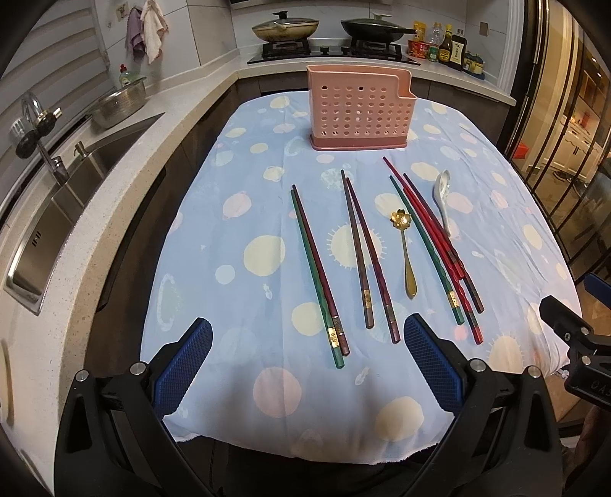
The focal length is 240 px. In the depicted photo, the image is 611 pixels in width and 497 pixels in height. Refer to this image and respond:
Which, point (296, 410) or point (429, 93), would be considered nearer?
point (296, 410)

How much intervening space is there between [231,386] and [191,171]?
503mm

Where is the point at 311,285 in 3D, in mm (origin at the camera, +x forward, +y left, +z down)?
(247, -5, 40)

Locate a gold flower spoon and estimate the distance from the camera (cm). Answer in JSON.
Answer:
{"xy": [404, 249], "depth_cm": 26.7}

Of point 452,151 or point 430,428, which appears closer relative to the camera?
point 430,428

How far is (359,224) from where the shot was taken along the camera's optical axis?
0.954ft

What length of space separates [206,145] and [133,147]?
0.232 m

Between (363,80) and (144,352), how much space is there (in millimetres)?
466

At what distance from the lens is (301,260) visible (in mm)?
264

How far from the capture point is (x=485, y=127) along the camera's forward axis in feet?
2.691

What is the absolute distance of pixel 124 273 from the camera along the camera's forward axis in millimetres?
290

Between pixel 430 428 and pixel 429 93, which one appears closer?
pixel 430 428

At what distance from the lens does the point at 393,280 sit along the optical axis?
0.803ft

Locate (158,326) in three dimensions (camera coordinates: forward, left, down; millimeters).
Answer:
(223, 171, 91)

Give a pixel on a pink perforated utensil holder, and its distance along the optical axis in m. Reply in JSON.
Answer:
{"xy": [359, 109], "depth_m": 0.323}

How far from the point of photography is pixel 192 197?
1.116 ft

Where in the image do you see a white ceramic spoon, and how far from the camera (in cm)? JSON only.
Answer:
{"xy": [443, 199], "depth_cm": 31.0}

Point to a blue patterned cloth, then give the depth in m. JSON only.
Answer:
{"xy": [248, 229], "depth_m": 0.294}

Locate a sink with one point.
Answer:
(72, 199)

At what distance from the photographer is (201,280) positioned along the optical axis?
0.255m

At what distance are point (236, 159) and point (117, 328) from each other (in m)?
0.350

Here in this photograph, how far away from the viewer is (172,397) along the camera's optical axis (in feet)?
0.207
